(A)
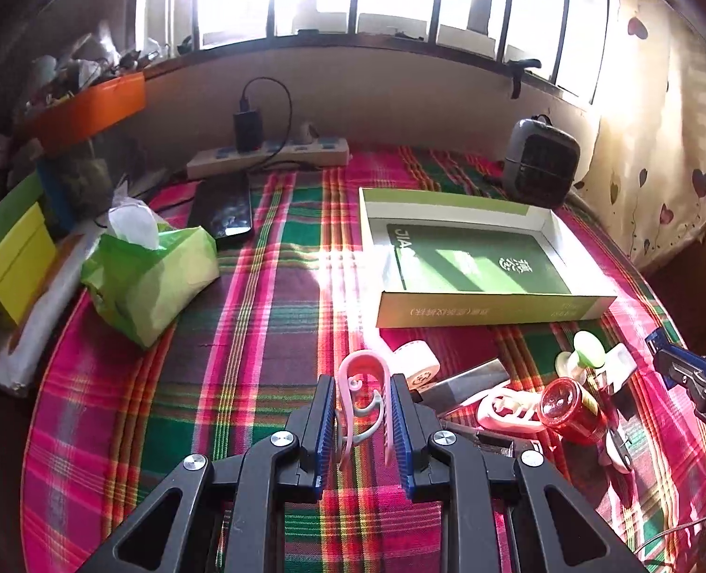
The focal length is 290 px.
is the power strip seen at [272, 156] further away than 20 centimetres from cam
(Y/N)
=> Y
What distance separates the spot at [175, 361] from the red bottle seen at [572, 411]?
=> Going straight from the spot at [175, 361] to the red bottle seen at [572, 411] covers 24.8 centimetres.
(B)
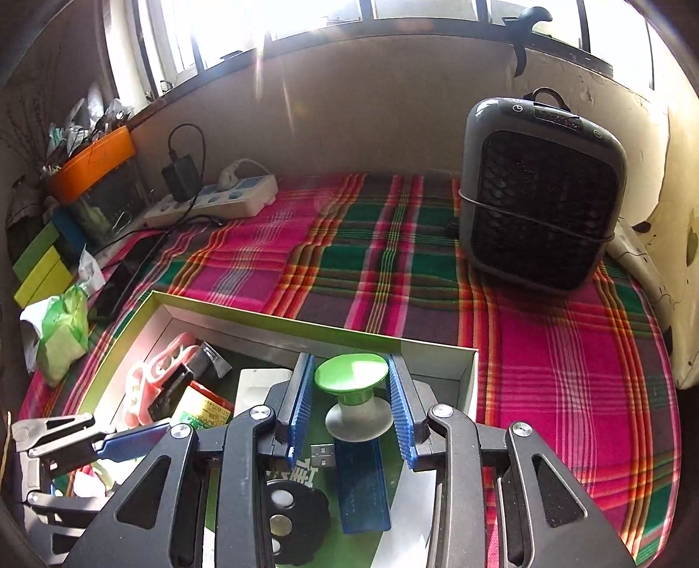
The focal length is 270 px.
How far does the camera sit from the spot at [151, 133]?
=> The z-distance from the camera to the spot at [151, 133] is 35.6 centimetres.
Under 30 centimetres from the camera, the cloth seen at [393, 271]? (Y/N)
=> Y
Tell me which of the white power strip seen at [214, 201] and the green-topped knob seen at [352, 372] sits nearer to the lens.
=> Comparing how far the white power strip seen at [214, 201] and the green-topped knob seen at [352, 372] are from the camera, the nearer is the green-topped knob.
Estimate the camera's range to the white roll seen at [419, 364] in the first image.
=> The depth of the white roll seen at [419, 364] in the first image is 15.0 centimetres.
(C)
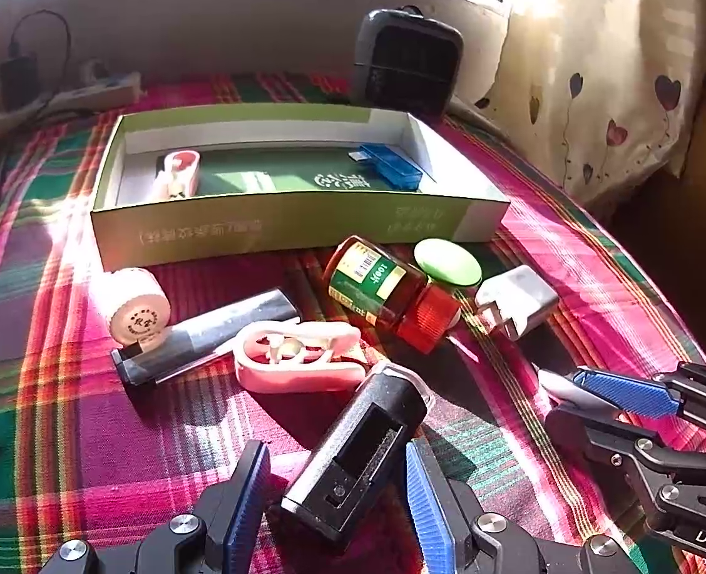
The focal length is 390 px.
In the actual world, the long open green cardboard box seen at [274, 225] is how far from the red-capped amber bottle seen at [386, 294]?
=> The distance separating the long open green cardboard box seen at [274, 225] and the red-capped amber bottle seen at [386, 294] is roughly 6.7 centimetres.
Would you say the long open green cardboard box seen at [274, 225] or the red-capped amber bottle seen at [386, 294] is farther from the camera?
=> Of the pair the long open green cardboard box seen at [274, 225] and the red-capped amber bottle seen at [386, 294], the one farther out is the long open green cardboard box.
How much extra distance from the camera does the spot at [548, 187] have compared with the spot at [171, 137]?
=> The spot at [548, 187] is farther from the camera than the spot at [171, 137] by 14.0 centimetres.
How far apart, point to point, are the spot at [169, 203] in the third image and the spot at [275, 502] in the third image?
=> The direct distance between the spot at [169, 203] in the third image and the spot at [275, 502] in the third image works out to 12.7 centimetres.
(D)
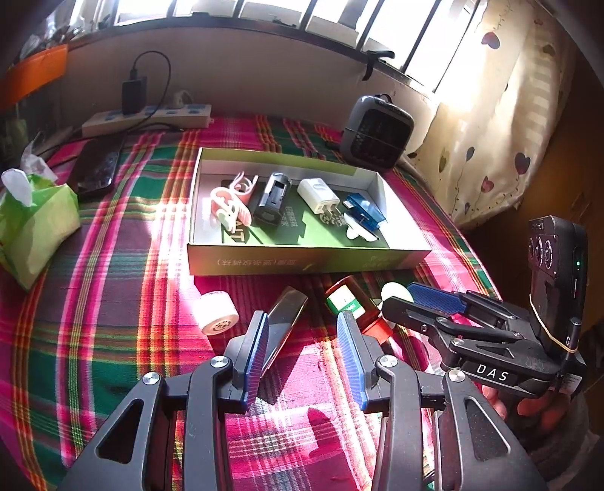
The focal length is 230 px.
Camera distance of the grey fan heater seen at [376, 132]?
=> The camera's distance to the grey fan heater seen at [376, 132] comes out to 34.1 centimetres.
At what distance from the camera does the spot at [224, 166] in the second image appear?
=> The camera sees the spot at [224, 166] in the second image at a depth of 38.0 centimetres.
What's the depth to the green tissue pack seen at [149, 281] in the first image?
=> The estimated depth of the green tissue pack seen at [149, 281] in the first image from the camera is 16.3 centimetres.
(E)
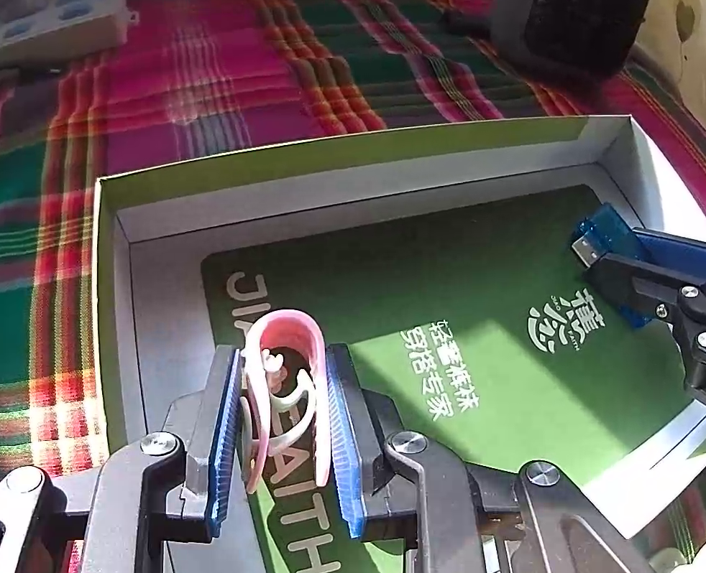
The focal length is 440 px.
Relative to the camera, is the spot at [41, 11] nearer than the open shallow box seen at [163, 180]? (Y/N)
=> N
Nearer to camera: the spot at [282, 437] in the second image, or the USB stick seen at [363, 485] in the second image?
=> Of the spot at [282, 437] in the second image and the USB stick seen at [363, 485] in the second image, the camera is closer to the spot at [282, 437] in the second image.
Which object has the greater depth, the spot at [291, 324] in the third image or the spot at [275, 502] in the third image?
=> Between the spot at [275, 502] in the third image and the spot at [291, 324] in the third image, the one that lies farther from the camera is the spot at [291, 324] in the third image.
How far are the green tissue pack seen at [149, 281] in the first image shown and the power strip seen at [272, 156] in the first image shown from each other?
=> Straight-line distance, the green tissue pack seen at [149, 281] in the first image shown to the power strip seen at [272, 156] in the first image shown: 28.5 centimetres.
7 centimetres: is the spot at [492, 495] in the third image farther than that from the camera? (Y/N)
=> Y
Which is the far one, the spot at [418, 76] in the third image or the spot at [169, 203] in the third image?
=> Of the pair the spot at [418, 76] in the third image and the spot at [169, 203] in the third image, the one farther out is the spot at [418, 76] in the third image.
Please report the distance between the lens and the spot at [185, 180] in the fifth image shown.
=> The spot at [185, 180] in the fifth image shown is at a depth of 13.0 centimetres.
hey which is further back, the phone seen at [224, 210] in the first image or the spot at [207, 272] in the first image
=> When the phone seen at [224, 210] in the first image and the spot at [207, 272] in the first image are compared by camera distance, the farther is the phone seen at [224, 210] in the first image.
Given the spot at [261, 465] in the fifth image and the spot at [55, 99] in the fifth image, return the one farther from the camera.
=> In terms of distance to the camera, between the spot at [261, 465] in the fifth image and the spot at [55, 99] in the fifth image the larger belongs to the spot at [55, 99] in the fifth image.
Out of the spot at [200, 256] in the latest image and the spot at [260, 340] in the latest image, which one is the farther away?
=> Seen from the camera, of the spot at [200, 256] in the latest image and the spot at [260, 340] in the latest image the further one is the spot at [200, 256] in the latest image.
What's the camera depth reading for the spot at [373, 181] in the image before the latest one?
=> By my estimate, the spot at [373, 181] in the image before the latest one is 31.3 centimetres from the camera.
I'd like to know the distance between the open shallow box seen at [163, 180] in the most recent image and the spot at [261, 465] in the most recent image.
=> The 3D distance between the open shallow box seen at [163, 180] in the most recent image and the spot at [261, 465] in the most recent image comes to 9.0 centimetres.
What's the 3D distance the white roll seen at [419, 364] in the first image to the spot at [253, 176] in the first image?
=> The direct distance between the white roll seen at [419, 364] in the first image and the spot at [253, 176] in the first image works out to 34.8 centimetres.
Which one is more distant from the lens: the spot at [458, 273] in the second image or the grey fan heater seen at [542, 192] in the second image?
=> Ranking the spot at [458, 273] in the second image and the grey fan heater seen at [542, 192] in the second image by depth, the farther comes out as the spot at [458, 273] in the second image.
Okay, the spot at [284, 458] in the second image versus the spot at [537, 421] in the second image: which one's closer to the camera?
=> Looking at the spot at [284, 458] in the second image and the spot at [537, 421] in the second image, what sits nearer the lens is the spot at [284, 458] in the second image.
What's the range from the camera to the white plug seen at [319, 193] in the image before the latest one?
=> The white plug seen at [319, 193] in the image before the latest one has a depth from the camera of 24.8 centimetres.
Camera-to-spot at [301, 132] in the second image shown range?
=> The distance between the lens and the spot at [301, 132] in the second image shown is 31.9 centimetres.
